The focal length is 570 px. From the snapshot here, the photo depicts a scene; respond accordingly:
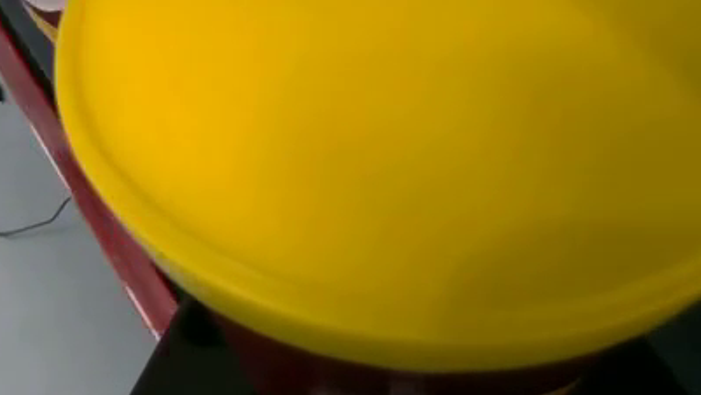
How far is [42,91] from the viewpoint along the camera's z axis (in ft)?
1.45

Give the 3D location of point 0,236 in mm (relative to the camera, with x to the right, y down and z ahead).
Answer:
(-849, 96, 1368)

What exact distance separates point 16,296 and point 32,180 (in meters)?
0.30

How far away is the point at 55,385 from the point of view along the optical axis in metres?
1.17

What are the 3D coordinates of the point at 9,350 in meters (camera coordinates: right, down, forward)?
(-0.739, 0.331, 1.221)

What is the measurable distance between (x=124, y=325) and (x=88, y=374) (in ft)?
0.39

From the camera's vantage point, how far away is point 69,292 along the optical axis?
4.176 feet

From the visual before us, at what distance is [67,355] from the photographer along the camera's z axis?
3.945 ft

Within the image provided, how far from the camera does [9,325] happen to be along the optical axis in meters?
1.25

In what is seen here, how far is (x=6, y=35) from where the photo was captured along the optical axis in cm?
47.2

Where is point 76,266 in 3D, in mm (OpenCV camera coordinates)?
(-633, 159, 1305)

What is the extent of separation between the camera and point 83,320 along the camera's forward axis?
1.24 meters

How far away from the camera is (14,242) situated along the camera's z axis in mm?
1356

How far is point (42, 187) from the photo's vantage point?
55.47 inches

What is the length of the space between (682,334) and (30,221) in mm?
1414
